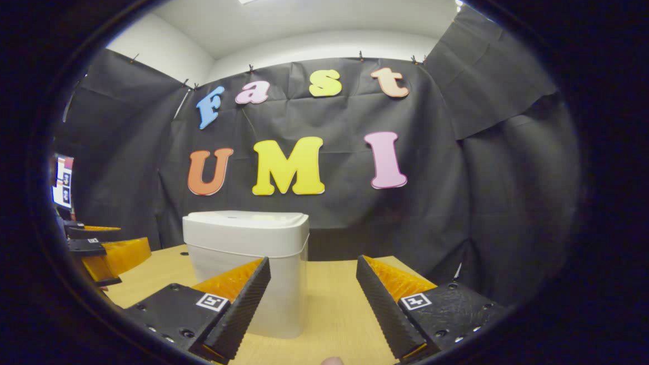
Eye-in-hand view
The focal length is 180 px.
**The bin at (281, 287) or the point at (353, 60): which one is nearer the camera?
(a) the point at (353, 60) (b) the bin at (281, 287)**
b

**The bin at (281, 287) to the point at (164, 152), how far?
(a) 39.0 centimetres (b) 21.5 centimetres (c) 128.6 centimetres (d) 70.8 centimetres**
c

**Please tell me the depth of the point at (164, 152) as seen from the camera.
(a) 82.5 centimetres (b) 45.3 centimetres (c) 274.0 centimetres (d) 150.4 centimetres**
a

